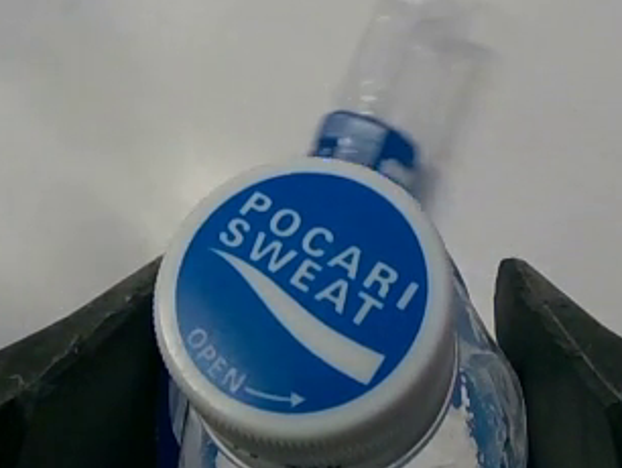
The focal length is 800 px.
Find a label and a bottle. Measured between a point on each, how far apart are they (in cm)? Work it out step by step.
Label: pixel (303, 271), depth ≈ 8.9 cm
Bottle: pixel (344, 454), depth ≈ 8.5 cm
Offset in the image plane ≈ 1.9 cm
Depth offset = 8.9 - 8.5 = 0.4 cm
Straight-line distance = √(offset in the image plane² + depth offset²) = √(1.9² + 0.4²) = 1.9 cm
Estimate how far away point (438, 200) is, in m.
0.516
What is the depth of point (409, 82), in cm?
54.9
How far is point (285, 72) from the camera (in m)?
0.570
